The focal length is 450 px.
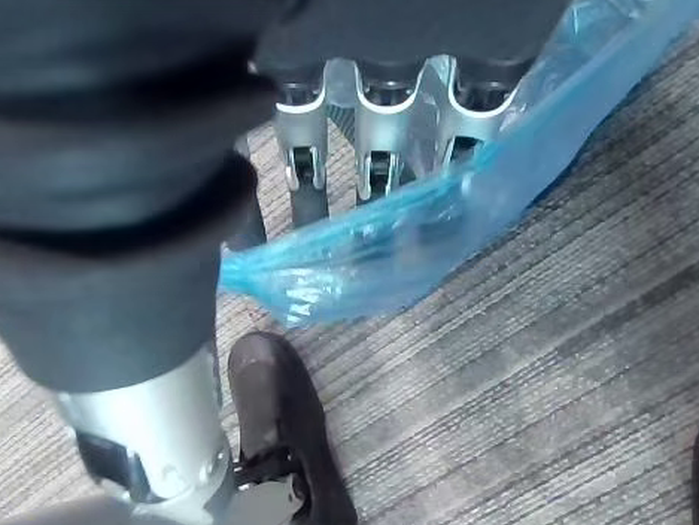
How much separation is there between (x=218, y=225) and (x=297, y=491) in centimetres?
29.4

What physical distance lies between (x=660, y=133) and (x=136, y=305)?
39.9 centimetres

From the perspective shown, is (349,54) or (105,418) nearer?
(349,54)

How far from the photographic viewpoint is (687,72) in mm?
357

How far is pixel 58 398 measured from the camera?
104mm

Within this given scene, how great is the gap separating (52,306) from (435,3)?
7.2 cm

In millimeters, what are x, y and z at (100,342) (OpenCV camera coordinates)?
(-46, 15, 80)

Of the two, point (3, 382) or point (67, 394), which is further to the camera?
point (3, 382)

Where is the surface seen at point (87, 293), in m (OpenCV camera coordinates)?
(-0.036, 0.004, 0.060)

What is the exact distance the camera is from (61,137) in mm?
43

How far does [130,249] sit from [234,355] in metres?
0.35

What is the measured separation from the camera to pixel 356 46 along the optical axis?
7.4 centimetres

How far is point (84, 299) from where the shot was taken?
0.204ft

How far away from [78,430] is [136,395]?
0.03 meters

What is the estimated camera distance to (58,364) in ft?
0.27

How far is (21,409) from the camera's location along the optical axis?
1.600 ft

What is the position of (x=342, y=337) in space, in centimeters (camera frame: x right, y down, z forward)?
(-0.7, 6.7, 39.8)

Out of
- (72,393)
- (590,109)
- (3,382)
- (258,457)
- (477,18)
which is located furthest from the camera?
(3,382)

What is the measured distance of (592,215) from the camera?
0.36 m

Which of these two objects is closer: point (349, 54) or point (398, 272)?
point (349, 54)

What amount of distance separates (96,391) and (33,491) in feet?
1.65

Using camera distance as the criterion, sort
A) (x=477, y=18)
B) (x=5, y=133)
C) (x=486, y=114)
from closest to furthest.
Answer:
(x=5, y=133), (x=477, y=18), (x=486, y=114)

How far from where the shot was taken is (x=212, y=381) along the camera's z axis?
0.425ft
